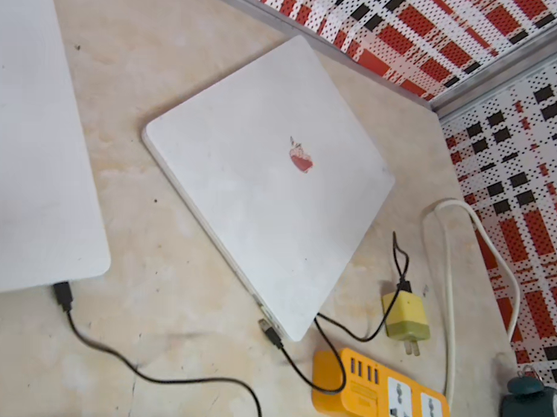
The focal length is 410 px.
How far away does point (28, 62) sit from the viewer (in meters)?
0.260

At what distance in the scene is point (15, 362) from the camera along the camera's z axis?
0.198 m

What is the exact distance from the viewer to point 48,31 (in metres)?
0.281

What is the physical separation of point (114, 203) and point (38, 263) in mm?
77

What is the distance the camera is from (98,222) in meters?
0.254

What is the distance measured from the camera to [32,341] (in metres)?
0.208

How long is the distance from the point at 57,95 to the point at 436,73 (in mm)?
678

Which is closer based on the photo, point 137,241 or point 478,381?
point 137,241

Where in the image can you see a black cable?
[181,382]

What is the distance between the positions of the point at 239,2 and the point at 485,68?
47.6cm

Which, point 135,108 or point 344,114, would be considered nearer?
point 135,108

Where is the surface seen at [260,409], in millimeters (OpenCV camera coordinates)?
(-15, 146, 309)

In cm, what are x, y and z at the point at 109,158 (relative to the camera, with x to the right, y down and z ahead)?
(-12.8, -3.7, 29.3)

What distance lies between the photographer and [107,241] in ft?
0.876

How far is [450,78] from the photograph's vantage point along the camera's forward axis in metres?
0.816

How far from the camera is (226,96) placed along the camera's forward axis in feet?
1.307

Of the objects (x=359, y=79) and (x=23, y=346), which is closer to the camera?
(x=23, y=346)

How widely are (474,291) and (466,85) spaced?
0.362 m
